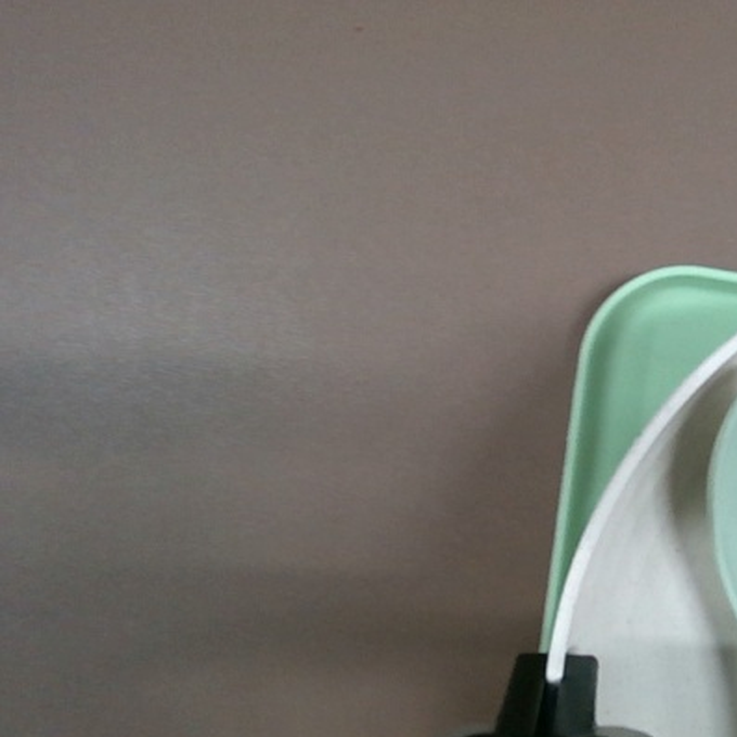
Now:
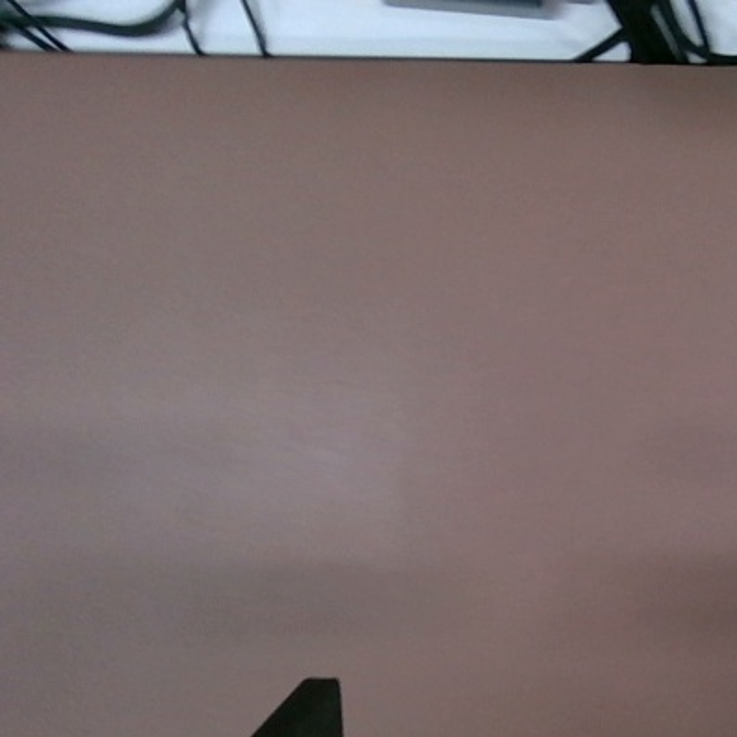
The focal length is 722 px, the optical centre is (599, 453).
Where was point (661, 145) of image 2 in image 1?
out of view
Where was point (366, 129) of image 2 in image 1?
out of view
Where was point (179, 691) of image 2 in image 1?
out of view
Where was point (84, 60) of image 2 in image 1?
out of view
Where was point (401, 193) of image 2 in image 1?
out of view
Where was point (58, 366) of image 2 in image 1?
out of view
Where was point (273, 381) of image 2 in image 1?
out of view
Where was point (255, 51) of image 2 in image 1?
out of view
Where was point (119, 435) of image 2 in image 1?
out of view
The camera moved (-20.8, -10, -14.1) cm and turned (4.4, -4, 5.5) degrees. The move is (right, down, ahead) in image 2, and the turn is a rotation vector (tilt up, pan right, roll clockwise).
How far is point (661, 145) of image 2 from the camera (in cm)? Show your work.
In image 1: out of view, so can't triangulate
Depth by eye ≈ 38.4 cm
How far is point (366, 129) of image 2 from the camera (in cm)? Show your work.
In image 1: out of view, so can't triangulate
Depth by eye ≈ 38.3 cm
